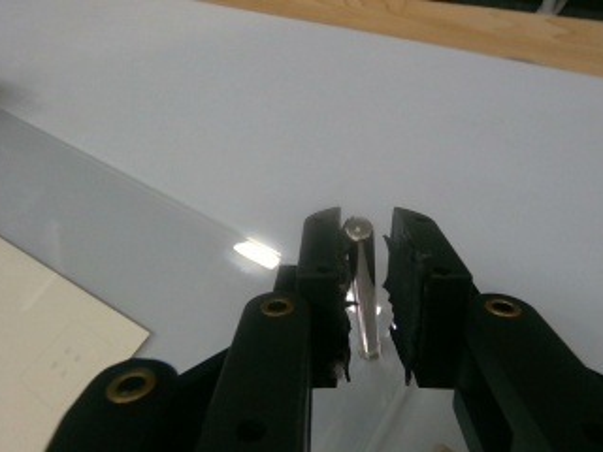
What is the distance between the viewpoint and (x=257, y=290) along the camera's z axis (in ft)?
0.540

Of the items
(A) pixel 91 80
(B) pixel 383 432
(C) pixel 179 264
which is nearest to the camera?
(B) pixel 383 432

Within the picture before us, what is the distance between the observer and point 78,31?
14.28 inches

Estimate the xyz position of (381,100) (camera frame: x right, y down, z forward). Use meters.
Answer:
(0.045, -0.070, 0.225)

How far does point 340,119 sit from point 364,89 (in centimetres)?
3.0

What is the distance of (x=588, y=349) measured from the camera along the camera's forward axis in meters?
0.127

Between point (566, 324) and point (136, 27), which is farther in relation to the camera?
point (136, 27)

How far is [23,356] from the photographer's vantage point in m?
0.167

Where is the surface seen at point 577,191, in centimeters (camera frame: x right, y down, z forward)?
(11.6, -1.5, 16.5)

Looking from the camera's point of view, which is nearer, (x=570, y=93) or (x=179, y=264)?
(x=179, y=264)

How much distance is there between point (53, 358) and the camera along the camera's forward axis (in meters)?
0.164

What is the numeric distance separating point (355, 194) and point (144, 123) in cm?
14.6

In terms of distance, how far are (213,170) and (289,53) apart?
0.112 meters

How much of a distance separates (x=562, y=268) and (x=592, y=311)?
0.018 meters

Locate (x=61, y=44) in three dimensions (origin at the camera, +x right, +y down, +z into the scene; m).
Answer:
(-0.200, -0.152, 0.352)

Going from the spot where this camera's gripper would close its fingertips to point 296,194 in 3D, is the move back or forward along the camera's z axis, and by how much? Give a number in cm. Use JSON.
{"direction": "forward", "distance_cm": 8.1}

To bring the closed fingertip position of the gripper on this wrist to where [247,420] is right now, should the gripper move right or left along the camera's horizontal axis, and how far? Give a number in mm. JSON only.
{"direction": "left", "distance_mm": 22}

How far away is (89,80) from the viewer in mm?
303

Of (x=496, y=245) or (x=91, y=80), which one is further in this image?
(x=91, y=80)

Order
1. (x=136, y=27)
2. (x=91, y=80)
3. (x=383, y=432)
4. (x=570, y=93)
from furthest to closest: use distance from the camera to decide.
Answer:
1. (x=136, y=27)
2. (x=91, y=80)
3. (x=570, y=93)
4. (x=383, y=432)

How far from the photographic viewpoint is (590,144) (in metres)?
0.179

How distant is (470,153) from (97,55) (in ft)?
0.958

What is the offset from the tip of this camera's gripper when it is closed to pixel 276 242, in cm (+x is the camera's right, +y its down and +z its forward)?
(-2.6, 0.0, 6.6)

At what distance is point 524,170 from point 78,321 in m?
0.201

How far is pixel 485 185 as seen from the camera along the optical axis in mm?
175

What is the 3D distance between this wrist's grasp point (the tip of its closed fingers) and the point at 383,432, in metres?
0.060

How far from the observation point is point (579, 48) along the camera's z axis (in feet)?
0.830
